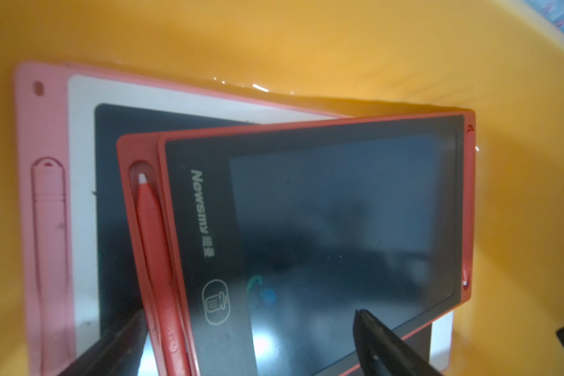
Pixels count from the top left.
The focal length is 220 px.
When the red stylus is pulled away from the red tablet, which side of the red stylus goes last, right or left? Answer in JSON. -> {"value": "right"}
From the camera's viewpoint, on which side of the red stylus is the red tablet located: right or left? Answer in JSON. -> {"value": "right"}
